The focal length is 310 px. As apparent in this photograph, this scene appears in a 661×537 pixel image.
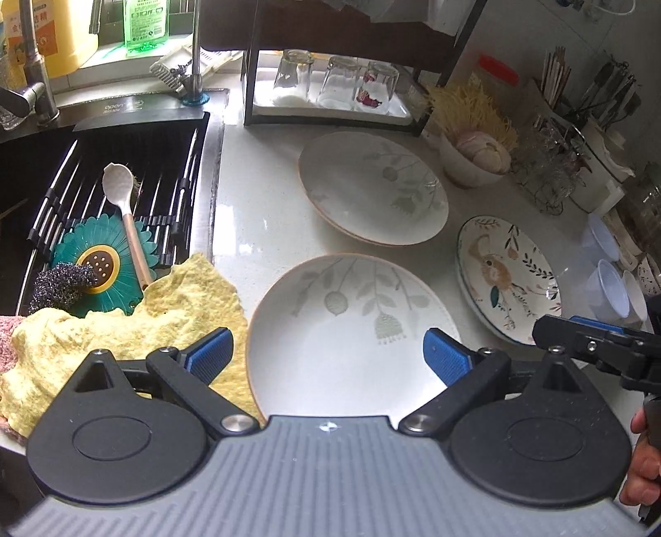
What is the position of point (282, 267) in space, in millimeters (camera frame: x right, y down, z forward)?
(-47, 6, 298)

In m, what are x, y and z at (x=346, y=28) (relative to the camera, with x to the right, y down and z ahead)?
(0.022, -0.338, 0.360)

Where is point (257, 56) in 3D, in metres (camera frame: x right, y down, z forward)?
(-0.091, -0.250, 0.313)

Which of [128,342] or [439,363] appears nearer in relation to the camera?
[439,363]

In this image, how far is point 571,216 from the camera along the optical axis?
537 mm

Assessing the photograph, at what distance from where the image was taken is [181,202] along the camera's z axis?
32.3 centimetres

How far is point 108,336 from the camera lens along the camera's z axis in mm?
205

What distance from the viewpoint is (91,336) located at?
198 millimetres

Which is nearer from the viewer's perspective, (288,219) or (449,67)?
(288,219)

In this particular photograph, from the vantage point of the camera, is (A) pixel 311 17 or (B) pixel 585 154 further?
(B) pixel 585 154

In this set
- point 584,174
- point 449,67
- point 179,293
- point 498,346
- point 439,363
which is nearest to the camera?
point 439,363

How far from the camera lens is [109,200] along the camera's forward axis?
35.0 centimetres

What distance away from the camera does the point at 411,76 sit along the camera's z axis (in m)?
0.465

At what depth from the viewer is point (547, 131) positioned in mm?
425

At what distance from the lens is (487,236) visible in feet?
1.254

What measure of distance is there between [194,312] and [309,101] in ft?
1.198

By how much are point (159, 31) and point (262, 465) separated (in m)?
0.647

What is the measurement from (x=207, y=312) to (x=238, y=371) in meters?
0.058

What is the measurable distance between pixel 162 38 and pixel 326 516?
2.189ft

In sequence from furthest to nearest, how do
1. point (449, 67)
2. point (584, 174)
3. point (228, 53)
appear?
point (584, 174), point (228, 53), point (449, 67)

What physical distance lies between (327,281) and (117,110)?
17.22 inches

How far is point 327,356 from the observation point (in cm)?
26.1

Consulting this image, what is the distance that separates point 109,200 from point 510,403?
0.474 m
